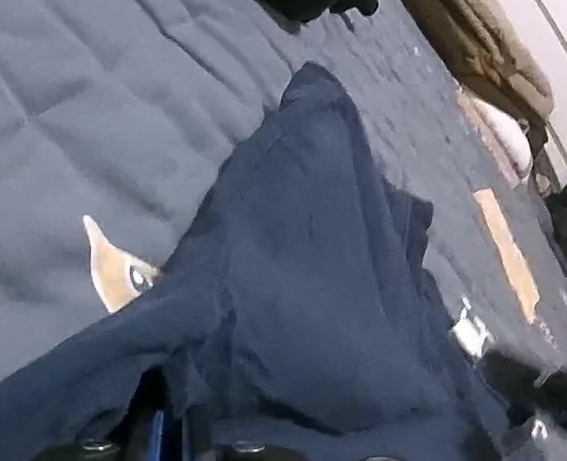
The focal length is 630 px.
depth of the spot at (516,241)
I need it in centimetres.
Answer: 94.9 cm.
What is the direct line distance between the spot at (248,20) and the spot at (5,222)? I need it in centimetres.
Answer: 26.1 cm.
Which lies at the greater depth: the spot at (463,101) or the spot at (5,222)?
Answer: The spot at (463,101).
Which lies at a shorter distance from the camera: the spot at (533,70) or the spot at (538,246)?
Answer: The spot at (538,246).
